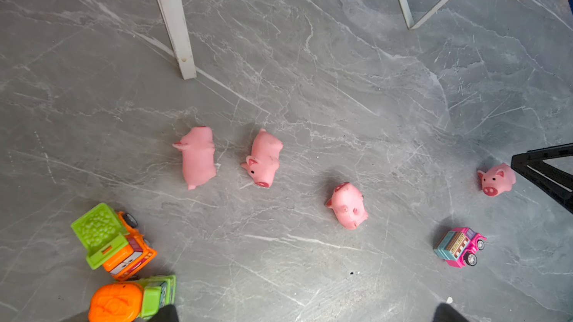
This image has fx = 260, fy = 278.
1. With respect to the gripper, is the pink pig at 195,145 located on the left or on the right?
Left
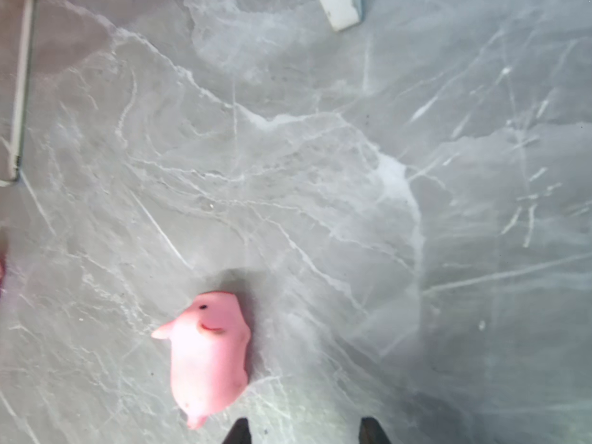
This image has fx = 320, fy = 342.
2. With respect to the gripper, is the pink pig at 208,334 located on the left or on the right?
Left
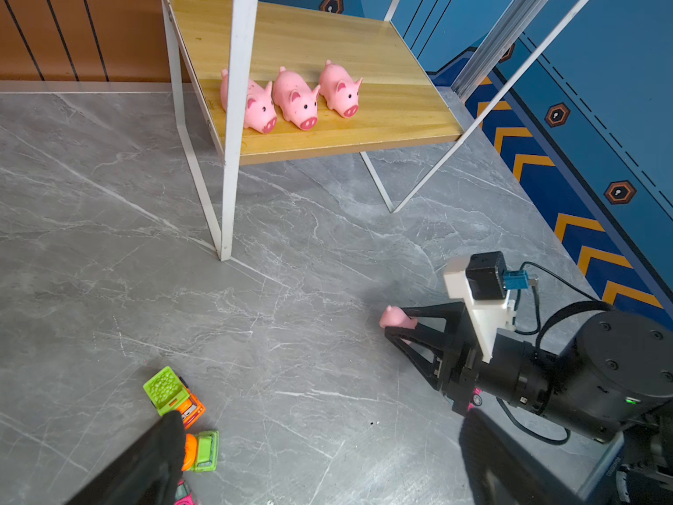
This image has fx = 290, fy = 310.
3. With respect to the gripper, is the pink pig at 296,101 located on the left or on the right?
Left
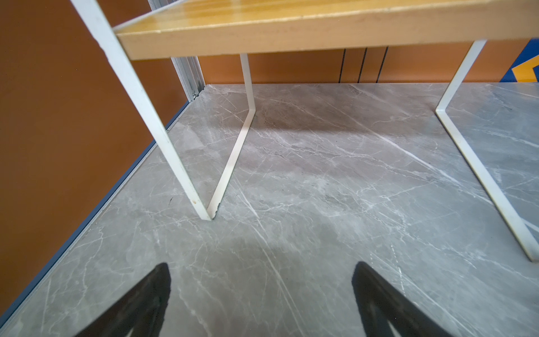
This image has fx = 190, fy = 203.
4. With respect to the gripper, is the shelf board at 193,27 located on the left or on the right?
Left
